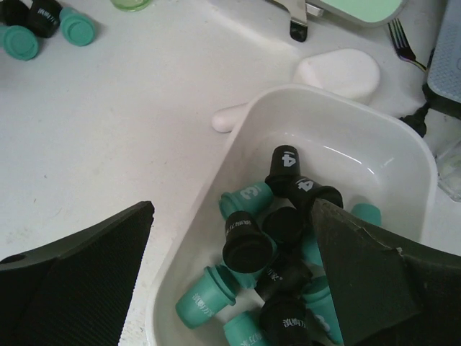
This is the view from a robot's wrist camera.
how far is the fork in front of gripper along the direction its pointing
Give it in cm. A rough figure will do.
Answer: 27 centimetres
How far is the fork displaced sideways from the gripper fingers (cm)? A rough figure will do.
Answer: 22 centimetres right
